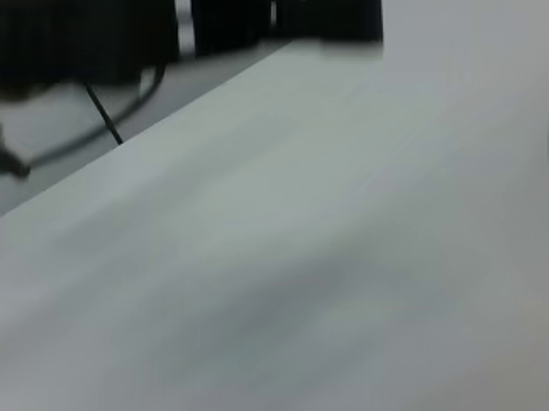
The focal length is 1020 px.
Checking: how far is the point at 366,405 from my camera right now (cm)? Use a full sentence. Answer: In this image, the depth of the point at 366,405 is roughly 39.9 centimeters.
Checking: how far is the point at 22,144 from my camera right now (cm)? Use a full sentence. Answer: In this image, the depth of the point at 22,144 is roughly 81.8 centimeters.
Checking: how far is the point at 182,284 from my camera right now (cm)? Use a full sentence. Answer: In this image, the depth of the point at 182,284 is roughly 55.4 centimeters.
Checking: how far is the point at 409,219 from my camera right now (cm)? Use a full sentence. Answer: In this image, the depth of the point at 409,219 is roughly 50.8 centimeters.
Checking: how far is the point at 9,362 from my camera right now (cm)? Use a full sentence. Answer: In this image, the depth of the point at 9,362 is roughly 56.6 centimeters.
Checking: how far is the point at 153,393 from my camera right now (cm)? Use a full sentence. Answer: In this image, the depth of the point at 153,393 is roughly 47.3 centimeters.
